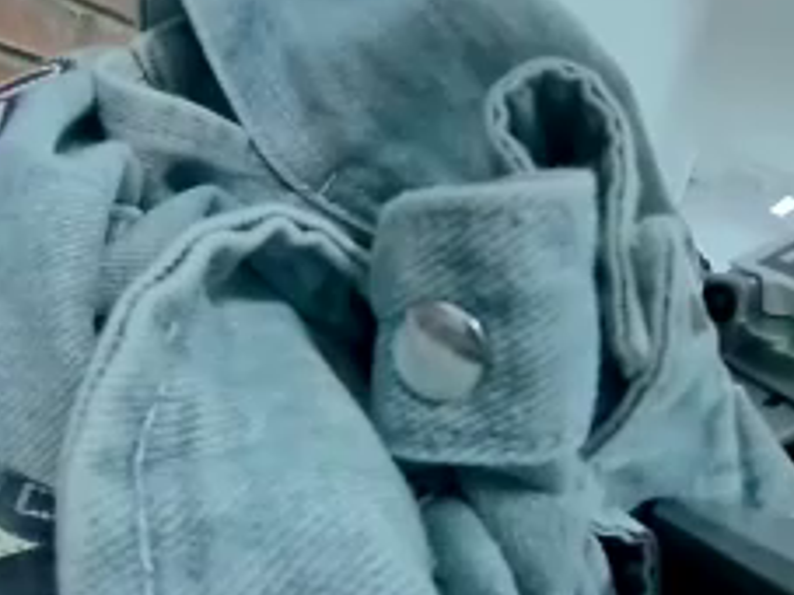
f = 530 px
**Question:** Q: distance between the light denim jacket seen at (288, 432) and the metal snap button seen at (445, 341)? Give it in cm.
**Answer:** The 3D distance between the light denim jacket seen at (288, 432) and the metal snap button seen at (445, 341) comes to 2.7 cm.

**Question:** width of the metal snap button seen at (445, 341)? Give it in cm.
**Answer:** The width of the metal snap button seen at (445, 341) is 1.5 cm.

